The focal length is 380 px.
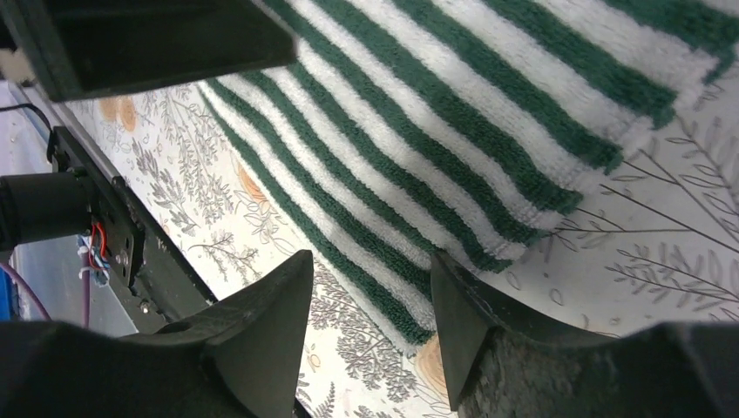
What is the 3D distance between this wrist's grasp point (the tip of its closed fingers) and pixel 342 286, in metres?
0.053

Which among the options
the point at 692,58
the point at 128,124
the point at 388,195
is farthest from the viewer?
the point at 128,124

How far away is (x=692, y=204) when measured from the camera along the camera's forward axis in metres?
0.107

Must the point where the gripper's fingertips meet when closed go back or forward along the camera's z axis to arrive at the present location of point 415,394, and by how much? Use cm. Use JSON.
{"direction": "forward", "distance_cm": 2.9}

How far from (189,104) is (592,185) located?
0.245 m

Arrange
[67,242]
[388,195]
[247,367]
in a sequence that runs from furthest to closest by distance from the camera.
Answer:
[67,242], [388,195], [247,367]

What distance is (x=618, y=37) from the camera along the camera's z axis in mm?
103

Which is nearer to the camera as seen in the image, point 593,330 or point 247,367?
point 247,367

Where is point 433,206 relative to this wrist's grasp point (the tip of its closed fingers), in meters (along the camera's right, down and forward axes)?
(0.024, -0.020, -0.003)

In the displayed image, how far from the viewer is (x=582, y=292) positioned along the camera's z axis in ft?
0.419

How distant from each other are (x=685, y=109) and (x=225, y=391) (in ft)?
0.437

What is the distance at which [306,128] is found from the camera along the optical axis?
0.173 meters

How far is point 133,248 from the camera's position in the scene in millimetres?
329

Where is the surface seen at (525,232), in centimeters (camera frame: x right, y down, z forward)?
(5.2, 0.7, 13.0)

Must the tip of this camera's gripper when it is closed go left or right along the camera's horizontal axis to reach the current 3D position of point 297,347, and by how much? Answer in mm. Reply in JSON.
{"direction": "left", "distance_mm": 23}

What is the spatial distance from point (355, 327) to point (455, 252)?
0.077 metres

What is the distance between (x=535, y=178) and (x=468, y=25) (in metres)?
0.055

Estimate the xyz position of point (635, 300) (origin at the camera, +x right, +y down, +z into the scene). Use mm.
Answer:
(83, 27, 119)

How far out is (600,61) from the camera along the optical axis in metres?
0.106

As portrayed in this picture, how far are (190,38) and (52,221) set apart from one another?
1.014 ft

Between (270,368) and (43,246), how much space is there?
663 mm

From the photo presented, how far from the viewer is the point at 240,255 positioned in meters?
0.247

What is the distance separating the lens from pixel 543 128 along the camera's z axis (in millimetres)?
118

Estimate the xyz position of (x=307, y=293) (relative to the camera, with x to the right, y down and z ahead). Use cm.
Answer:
(-2.3, 2.8, 13.3)

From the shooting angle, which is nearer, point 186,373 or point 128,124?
point 186,373

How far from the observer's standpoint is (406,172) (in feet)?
0.487

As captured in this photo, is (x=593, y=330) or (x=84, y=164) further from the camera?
(x=84, y=164)
